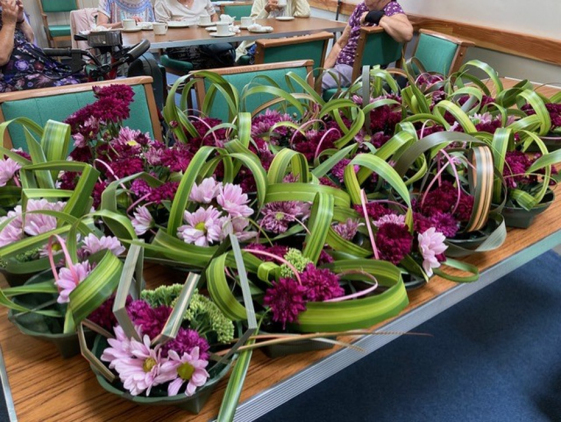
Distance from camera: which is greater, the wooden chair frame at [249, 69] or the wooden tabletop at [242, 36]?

wooden tabletop

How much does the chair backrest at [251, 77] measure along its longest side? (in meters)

0.46

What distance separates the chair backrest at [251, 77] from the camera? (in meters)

2.10

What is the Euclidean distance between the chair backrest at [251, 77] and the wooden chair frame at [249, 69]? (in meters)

0.03

